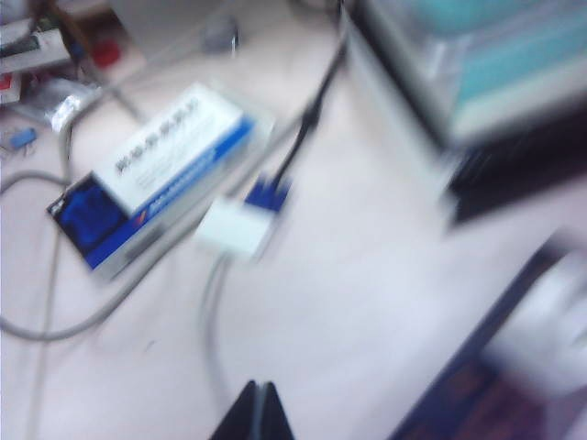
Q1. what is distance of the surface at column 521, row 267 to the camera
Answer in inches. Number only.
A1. 12.3

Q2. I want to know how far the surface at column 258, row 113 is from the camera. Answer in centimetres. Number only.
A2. 43.5

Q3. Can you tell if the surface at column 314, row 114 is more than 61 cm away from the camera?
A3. No

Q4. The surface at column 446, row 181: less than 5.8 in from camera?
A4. No

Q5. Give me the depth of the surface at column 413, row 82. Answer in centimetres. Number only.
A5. 31.8

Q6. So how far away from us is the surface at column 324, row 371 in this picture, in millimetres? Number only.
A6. 299

